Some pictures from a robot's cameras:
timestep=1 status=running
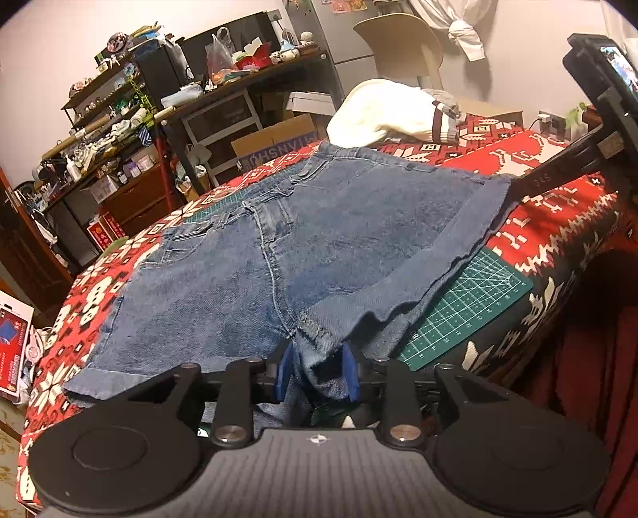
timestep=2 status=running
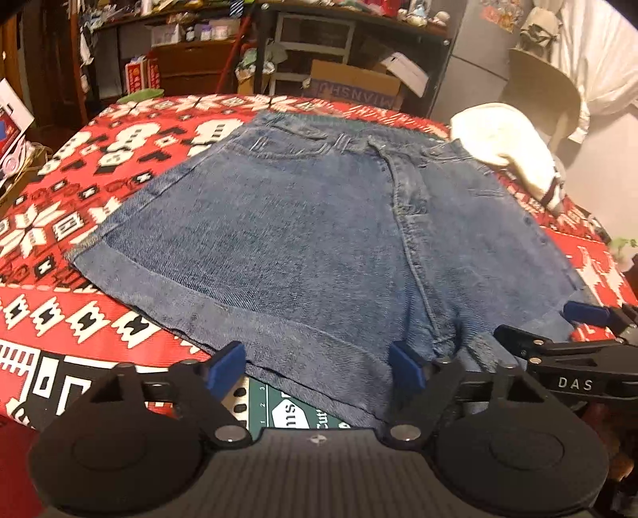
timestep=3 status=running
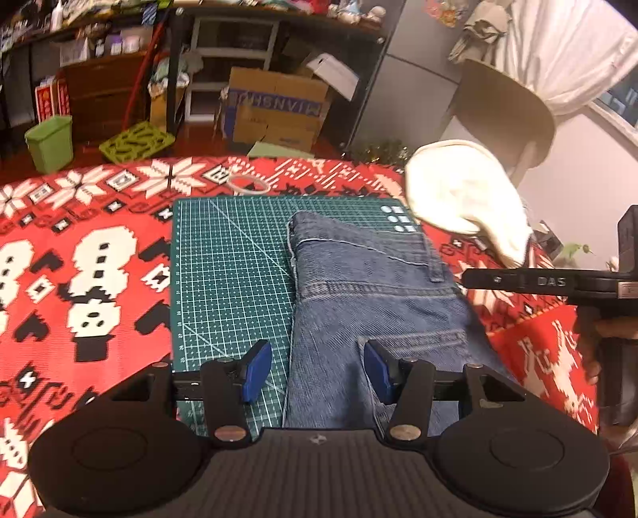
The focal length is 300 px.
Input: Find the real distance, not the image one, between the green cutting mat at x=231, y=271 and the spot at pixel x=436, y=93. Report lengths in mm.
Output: 1590 mm
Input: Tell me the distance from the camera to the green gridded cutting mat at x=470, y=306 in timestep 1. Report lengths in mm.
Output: 196 mm
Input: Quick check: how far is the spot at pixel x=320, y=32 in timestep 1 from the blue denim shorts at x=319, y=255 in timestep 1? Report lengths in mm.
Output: 1593 mm
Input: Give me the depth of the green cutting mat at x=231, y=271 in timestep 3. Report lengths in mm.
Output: 257 mm
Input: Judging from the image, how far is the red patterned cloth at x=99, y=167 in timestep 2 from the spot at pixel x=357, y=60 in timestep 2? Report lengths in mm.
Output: 1709 mm
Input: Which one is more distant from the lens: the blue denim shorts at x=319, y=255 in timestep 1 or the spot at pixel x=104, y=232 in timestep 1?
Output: The spot at pixel x=104, y=232 in timestep 1
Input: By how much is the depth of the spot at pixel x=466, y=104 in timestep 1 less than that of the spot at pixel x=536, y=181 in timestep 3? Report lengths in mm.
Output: 302 mm
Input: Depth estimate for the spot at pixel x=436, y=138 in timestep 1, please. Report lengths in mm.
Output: 412 mm
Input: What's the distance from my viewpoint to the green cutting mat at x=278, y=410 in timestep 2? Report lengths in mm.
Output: 151 mm
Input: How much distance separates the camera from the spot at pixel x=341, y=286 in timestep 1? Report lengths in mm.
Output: 238 mm
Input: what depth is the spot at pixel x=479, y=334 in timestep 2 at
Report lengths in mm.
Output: 159 mm
